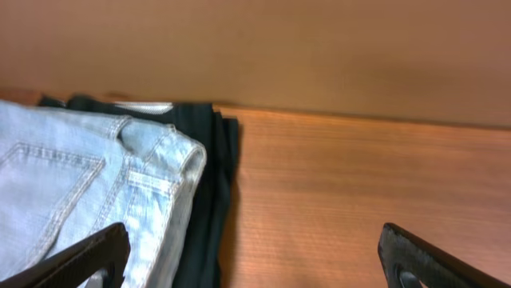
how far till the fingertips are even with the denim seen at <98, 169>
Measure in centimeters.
About 14.3 centimeters.
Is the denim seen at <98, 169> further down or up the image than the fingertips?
Up.
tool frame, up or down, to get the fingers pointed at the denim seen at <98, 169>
Down.
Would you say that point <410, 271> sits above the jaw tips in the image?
No.
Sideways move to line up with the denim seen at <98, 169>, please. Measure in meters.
0.152 meters left.
